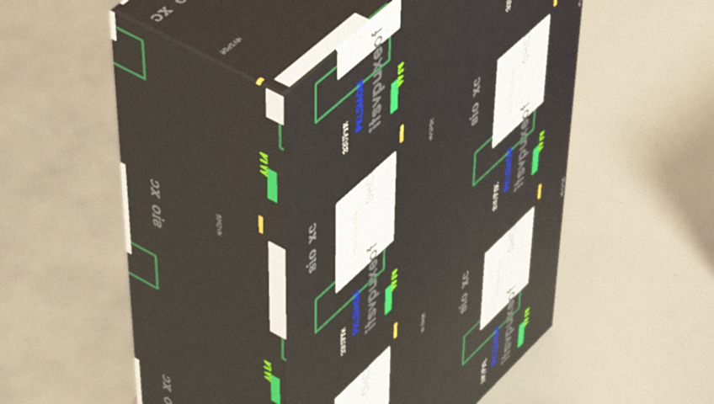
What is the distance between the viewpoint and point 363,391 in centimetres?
81.3

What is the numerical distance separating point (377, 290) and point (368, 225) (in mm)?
34

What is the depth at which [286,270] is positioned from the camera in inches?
28.74

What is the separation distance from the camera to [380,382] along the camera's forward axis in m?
0.82

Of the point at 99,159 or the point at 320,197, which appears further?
the point at 99,159

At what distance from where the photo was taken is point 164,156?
2.411ft

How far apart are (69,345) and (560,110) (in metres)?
1.35

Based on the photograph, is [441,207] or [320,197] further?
[441,207]

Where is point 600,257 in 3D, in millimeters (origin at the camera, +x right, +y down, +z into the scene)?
(96, 22, 962)

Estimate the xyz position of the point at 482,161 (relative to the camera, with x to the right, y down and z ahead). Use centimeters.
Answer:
(4.2, -1.4, 81.4)

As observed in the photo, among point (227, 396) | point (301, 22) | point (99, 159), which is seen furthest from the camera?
point (99, 159)

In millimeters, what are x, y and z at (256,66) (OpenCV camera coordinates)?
(-29, -39, 692)

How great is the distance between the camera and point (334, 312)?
770mm

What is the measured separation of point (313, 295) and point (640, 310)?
225 millimetres

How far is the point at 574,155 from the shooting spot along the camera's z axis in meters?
1.01

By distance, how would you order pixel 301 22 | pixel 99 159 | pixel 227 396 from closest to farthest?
pixel 301 22
pixel 227 396
pixel 99 159

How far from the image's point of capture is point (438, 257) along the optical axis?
817mm

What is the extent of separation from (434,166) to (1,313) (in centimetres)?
143.9

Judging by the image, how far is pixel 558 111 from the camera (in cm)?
84.9

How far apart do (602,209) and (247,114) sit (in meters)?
0.31

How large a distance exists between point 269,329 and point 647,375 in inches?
8.42

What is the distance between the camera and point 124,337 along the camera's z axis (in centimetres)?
215.8

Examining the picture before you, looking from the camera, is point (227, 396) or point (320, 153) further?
point (227, 396)
